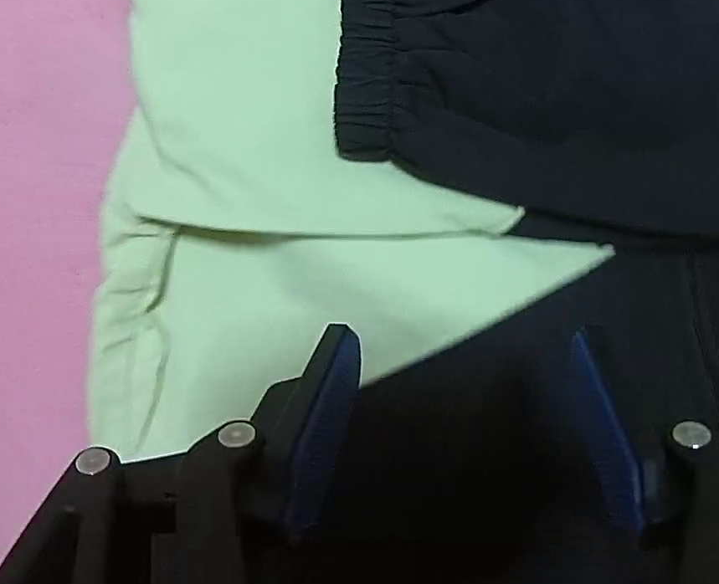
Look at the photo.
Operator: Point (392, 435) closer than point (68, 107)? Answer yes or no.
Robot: Yes.
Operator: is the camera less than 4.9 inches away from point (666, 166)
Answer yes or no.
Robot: No.
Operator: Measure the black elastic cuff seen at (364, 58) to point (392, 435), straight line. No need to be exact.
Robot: 6 inches.
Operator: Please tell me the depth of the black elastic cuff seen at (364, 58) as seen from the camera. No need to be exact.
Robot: 8 inches.
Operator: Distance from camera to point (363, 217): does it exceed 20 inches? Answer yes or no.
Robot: No.
